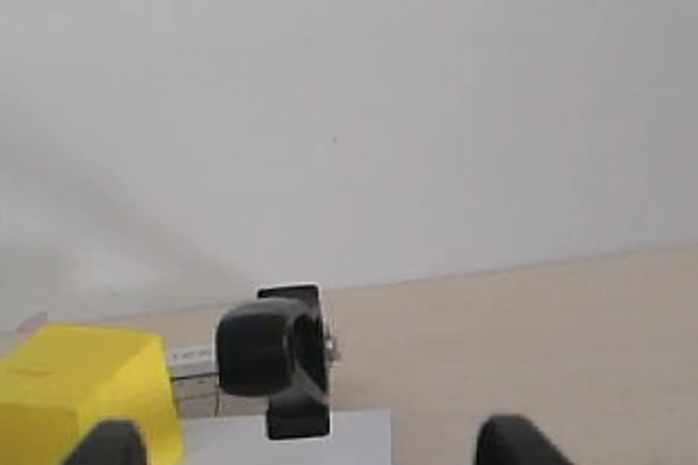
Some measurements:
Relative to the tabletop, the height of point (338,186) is 7.6 cm.
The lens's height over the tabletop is 30.9 cm.
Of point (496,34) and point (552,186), point (552,186) is lower.
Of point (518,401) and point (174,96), point (174,96) is higher.
